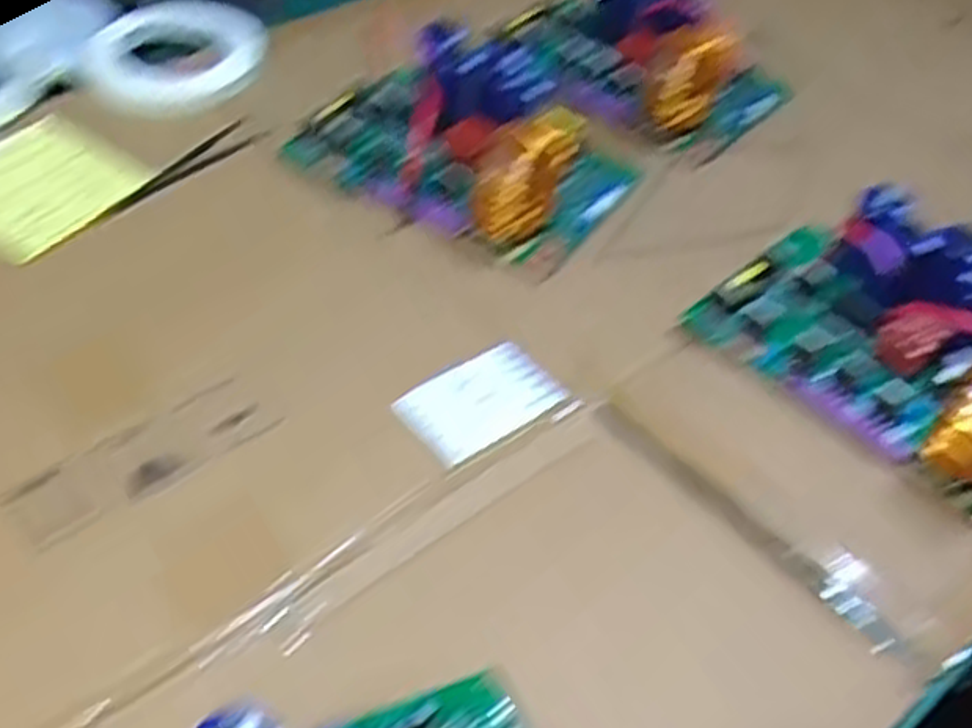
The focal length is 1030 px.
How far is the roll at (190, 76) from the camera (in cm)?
71.4
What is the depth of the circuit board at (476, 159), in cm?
64.3
